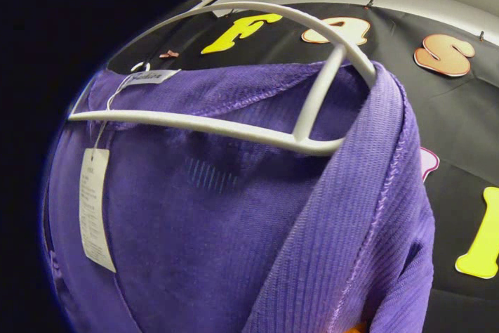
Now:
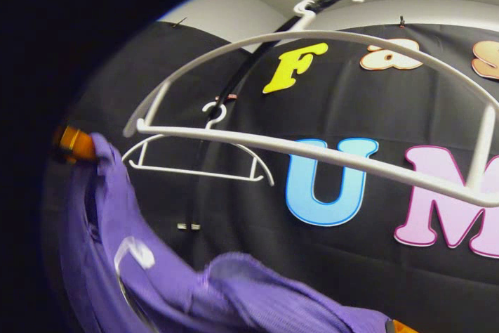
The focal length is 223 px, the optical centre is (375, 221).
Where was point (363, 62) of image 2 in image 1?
[305, 34]
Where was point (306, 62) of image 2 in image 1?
[253, 28]
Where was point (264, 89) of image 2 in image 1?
[203, 50]
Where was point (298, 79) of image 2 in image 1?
[237, 43]
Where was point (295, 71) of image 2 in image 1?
[239, 35]
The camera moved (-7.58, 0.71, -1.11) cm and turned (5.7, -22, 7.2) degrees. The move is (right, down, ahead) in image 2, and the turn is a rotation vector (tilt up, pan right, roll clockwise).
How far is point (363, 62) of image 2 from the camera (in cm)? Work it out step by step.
Same point in image 1: (305, 34)
Lens distortion: too large to triangulate
Estimated depth ≈ 61.2 cm
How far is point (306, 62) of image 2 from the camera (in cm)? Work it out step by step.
Same point in image 1: (253, 28)
Lens distortion: too large to triangulate
Estimated depth ≈ 68.3 cm
